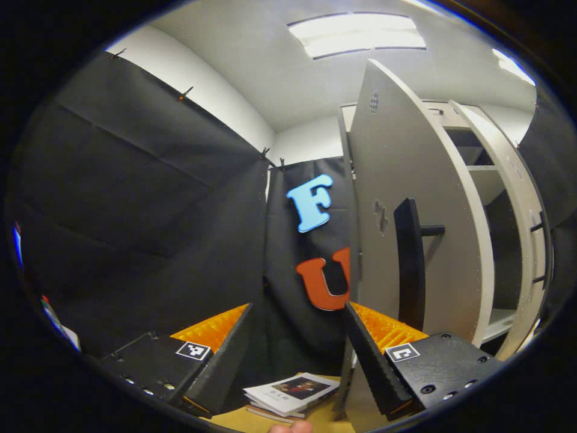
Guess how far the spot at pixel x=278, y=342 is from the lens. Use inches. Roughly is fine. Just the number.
30
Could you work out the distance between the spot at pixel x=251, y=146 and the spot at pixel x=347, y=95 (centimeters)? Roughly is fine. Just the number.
119
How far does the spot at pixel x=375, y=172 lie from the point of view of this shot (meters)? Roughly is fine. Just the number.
0.25
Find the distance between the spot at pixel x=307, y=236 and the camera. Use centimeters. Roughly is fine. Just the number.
92
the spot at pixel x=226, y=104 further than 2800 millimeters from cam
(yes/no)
no
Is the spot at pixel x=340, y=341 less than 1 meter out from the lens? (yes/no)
yes
